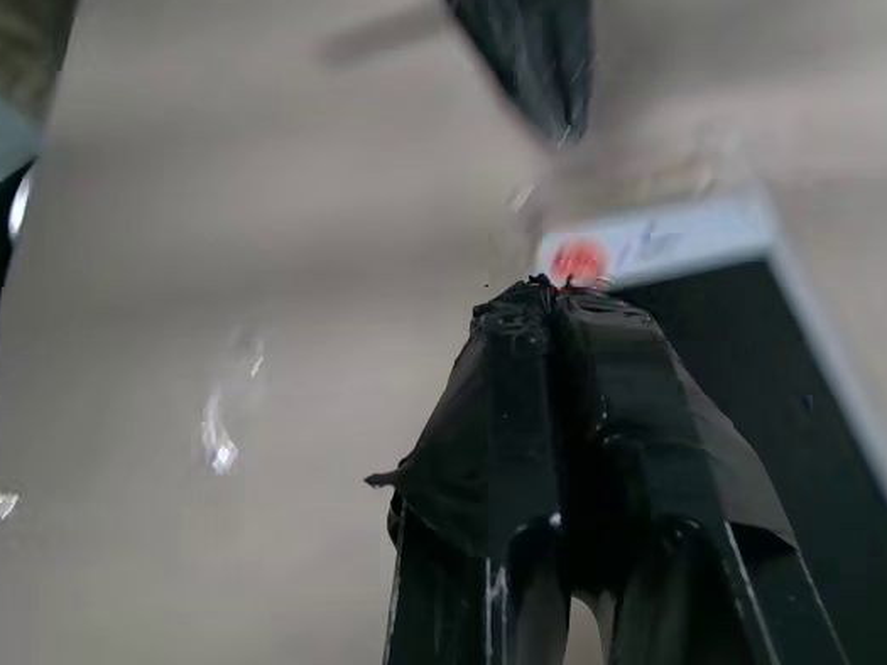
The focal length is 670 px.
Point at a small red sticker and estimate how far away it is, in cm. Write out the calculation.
Pixel: (580, 260)
Opposite edges: (551, 261), (607, 261)
Apparent span = 607 - 551 = 56 px
Real span ≈ 1.3 cm
Depth = focal length * real span / apparent span = 670 * 1.3 / 56 = 15.6 cm
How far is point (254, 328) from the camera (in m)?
0.165
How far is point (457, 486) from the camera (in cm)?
6.0
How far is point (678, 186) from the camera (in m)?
0.165
